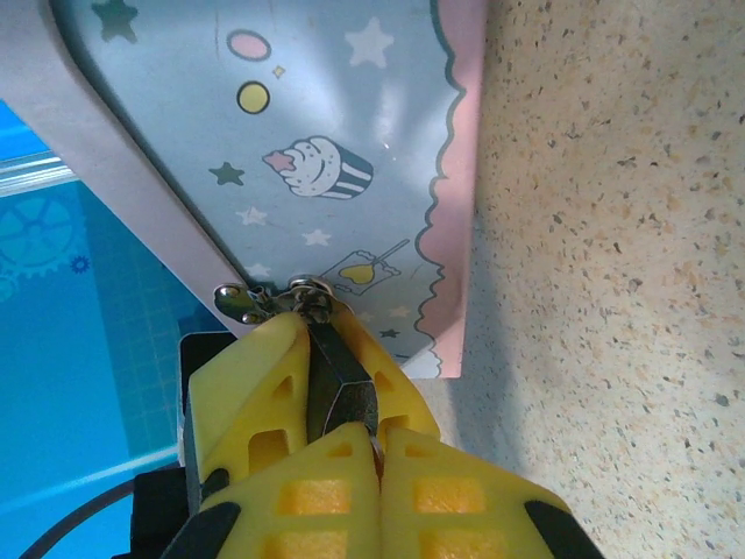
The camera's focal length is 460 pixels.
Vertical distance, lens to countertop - 3.7 inches
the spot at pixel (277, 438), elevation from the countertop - 4.3 inches
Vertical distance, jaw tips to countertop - 3.5 inches
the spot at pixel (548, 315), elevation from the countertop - 0.0 inches
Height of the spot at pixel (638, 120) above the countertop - 0.0 inches
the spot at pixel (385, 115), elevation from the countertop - 2.7 inches
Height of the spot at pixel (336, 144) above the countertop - 3.1 inches
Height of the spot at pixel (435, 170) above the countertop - 2.3 inches
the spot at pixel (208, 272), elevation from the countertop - 4.5 inches
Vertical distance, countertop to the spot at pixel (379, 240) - 2.8 inches
